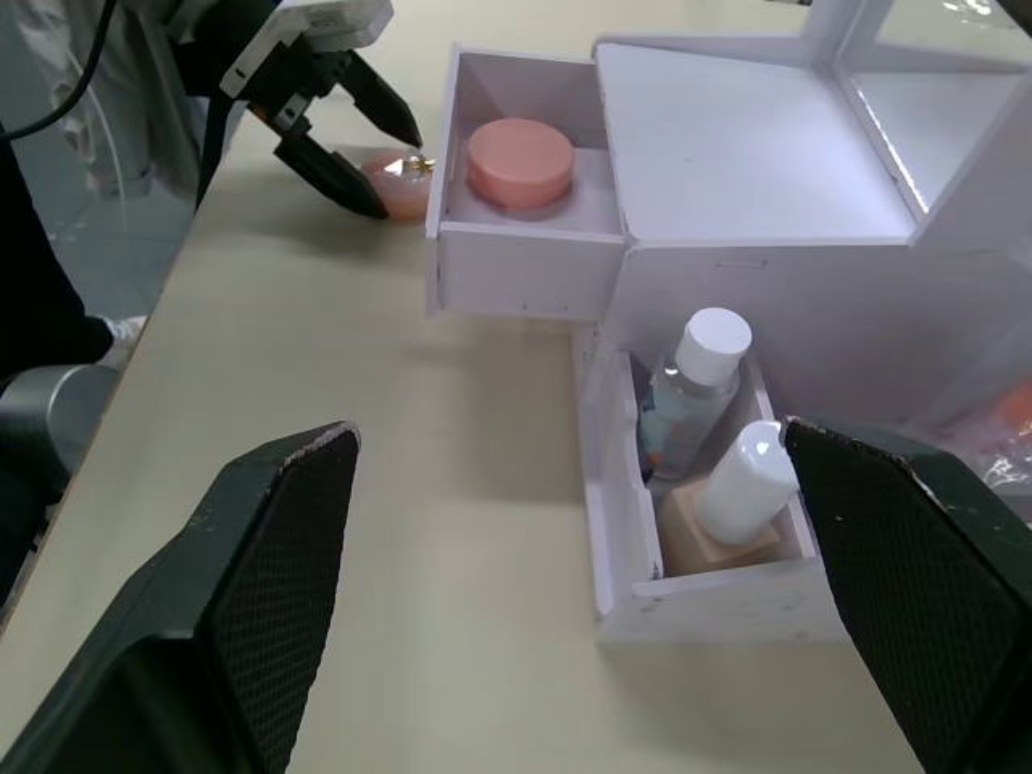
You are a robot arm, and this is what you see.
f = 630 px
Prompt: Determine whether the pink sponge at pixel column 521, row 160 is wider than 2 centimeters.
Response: Yes

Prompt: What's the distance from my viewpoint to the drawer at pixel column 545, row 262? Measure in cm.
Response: Around 27.1 centimeters

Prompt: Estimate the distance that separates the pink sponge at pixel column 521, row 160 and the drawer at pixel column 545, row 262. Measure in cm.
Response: Around 8.7 centimeters

